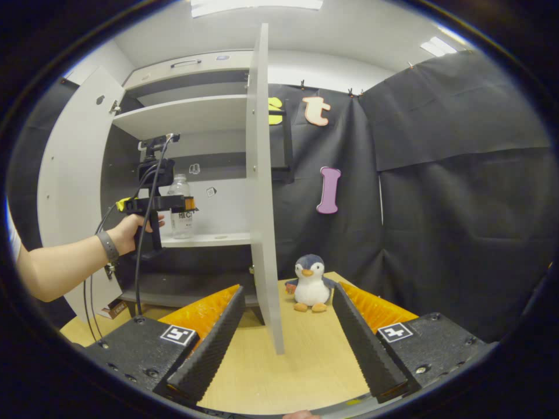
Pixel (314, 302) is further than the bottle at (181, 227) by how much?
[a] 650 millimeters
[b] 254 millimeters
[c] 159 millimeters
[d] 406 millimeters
c
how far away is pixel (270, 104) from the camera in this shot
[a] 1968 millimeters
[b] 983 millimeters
b
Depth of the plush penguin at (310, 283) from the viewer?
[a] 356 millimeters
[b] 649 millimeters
b
